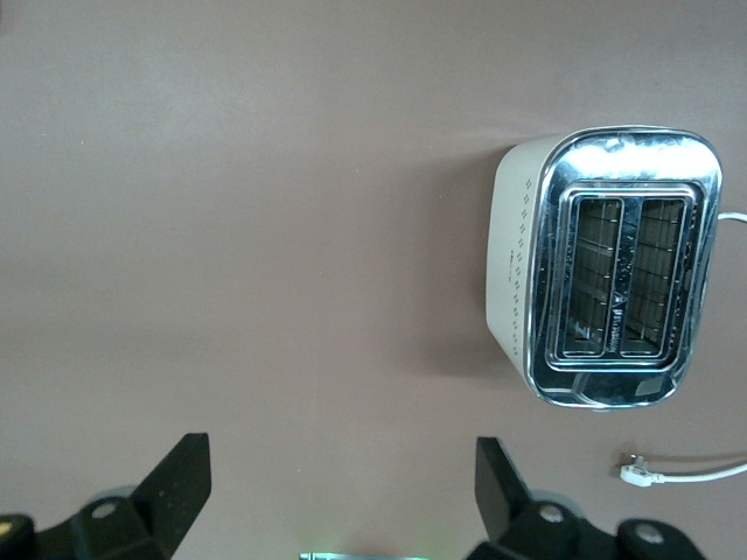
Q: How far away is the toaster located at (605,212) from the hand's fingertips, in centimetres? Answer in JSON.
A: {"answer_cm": 33.2}
